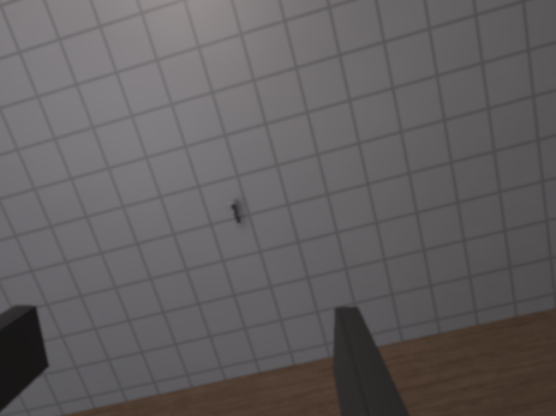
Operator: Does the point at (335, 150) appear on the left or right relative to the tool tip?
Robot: right
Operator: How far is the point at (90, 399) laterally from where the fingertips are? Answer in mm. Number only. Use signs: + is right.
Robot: -222
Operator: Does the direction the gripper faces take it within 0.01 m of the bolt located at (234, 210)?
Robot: No
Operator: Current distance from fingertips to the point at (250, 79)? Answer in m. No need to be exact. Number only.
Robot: 0.26
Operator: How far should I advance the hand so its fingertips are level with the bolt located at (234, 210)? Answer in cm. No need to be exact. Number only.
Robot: 22
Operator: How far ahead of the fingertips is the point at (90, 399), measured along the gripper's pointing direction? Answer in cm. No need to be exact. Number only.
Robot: 23
